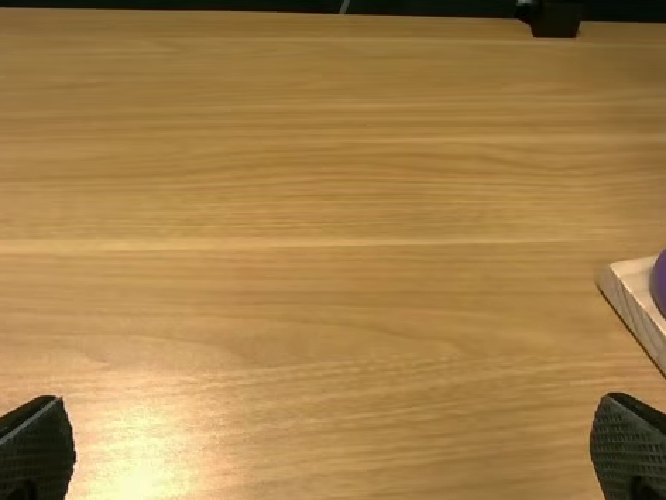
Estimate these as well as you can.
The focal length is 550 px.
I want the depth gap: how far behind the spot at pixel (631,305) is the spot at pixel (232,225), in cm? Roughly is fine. 5
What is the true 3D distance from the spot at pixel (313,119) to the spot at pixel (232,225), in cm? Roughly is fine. 13
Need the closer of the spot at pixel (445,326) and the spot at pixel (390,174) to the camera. spot at pixel (445,326)
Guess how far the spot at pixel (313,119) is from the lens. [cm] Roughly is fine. 41
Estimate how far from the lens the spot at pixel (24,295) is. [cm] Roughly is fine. 27
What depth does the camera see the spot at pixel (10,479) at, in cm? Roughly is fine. 7
